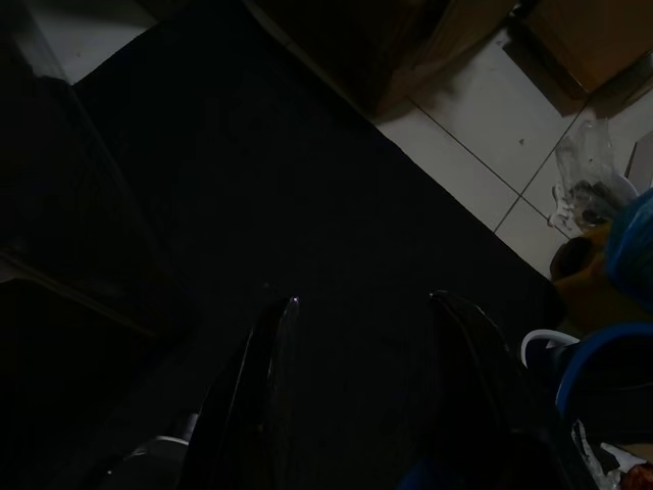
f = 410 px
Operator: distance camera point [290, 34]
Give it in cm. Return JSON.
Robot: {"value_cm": 93.3}
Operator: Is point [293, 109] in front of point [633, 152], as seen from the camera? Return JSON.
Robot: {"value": true}
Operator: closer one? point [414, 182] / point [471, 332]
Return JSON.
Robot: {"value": "point [471, 332]"}
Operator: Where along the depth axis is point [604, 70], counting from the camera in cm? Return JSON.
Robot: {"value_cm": 96.6}
